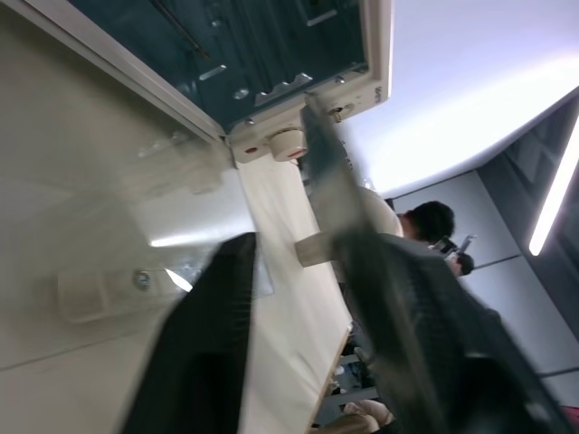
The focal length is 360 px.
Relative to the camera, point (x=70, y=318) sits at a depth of 15.8 cm.
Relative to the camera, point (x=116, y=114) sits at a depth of 22.6 cm.
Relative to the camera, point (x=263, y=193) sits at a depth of 45.6 cm.
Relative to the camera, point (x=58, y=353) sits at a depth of 15.0 cm.
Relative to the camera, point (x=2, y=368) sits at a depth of 13.1 cm.
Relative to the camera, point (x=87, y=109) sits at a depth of 20.5 cm.
